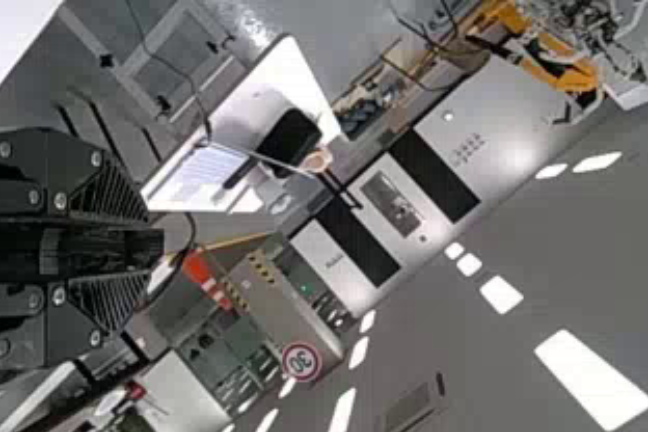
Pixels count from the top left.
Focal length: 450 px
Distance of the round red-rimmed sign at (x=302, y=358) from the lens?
About 4.996 m from the camera.
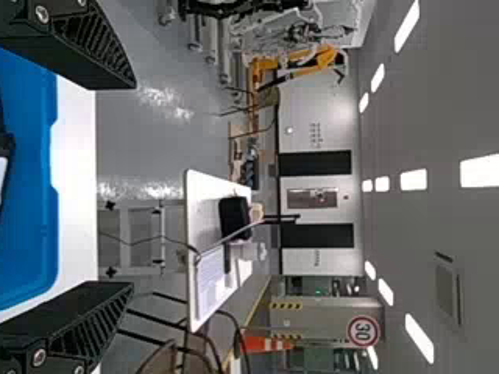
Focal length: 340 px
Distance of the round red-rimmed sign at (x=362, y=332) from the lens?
About 4.658 m from the camera.
